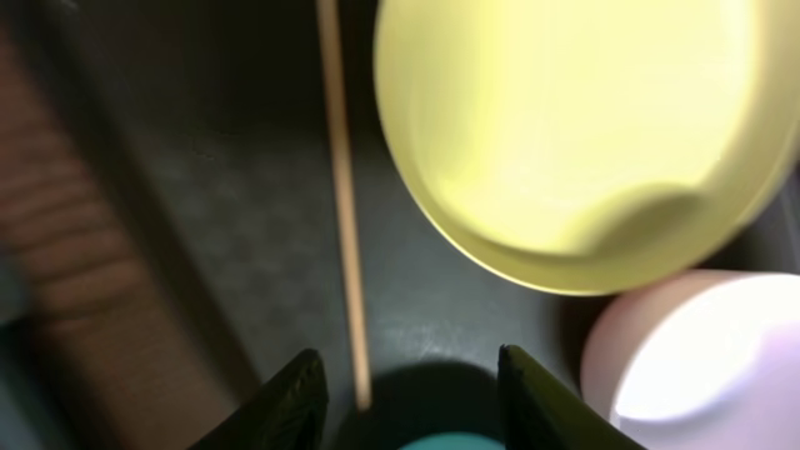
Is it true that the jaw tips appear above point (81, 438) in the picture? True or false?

True.

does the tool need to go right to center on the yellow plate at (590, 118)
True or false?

True.

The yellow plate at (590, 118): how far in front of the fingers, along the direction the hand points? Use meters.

0.113

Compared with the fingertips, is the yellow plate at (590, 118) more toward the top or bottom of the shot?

Top.

